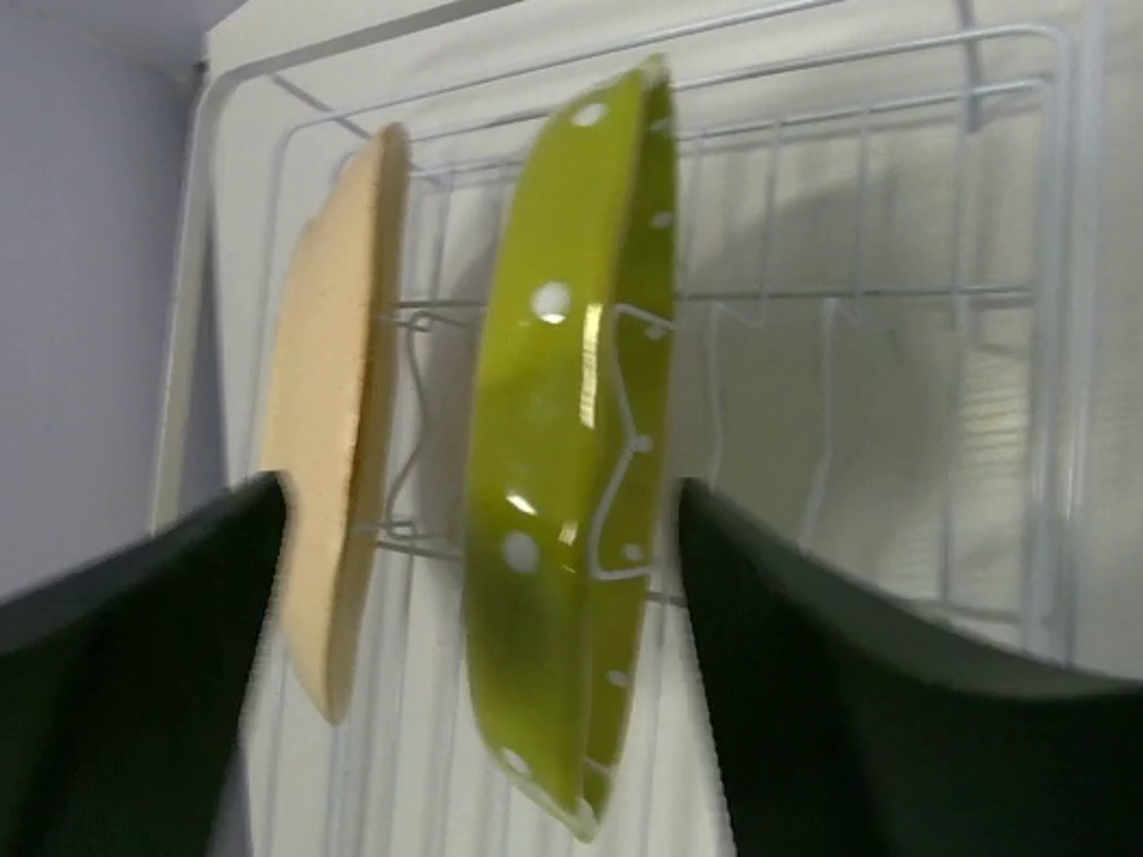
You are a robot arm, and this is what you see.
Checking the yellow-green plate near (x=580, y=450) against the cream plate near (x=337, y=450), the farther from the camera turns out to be the cream plate.
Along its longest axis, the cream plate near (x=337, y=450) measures 0.155m.
